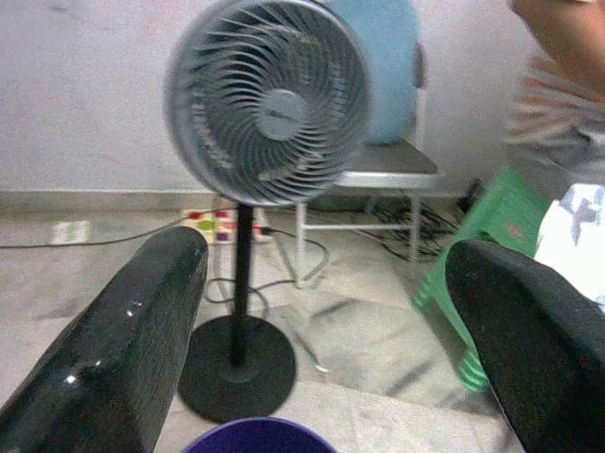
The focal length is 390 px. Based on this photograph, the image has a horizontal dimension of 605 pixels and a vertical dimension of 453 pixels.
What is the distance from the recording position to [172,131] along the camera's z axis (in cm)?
45.7

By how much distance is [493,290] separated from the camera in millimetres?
81

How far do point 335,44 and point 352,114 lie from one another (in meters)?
0.092

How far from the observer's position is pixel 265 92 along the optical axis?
46.7 cm

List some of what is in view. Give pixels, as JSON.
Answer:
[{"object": "purple bin", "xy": [256, 437]}]

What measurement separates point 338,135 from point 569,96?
485 millimetres

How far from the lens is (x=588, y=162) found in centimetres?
67.1

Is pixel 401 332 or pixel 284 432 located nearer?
pixel 284 432

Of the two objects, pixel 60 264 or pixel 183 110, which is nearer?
pixel 183 110

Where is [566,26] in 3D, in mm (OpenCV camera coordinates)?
(422, -323, 618)

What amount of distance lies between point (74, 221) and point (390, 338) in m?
1.042

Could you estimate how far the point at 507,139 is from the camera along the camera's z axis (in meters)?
0.845

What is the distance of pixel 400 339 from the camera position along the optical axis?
107.3cm

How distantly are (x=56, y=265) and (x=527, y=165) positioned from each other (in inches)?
47.56

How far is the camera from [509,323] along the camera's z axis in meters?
0.075

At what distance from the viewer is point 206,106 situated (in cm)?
45.8

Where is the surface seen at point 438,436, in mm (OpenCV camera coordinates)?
(304, 477, 872)

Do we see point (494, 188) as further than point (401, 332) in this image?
No
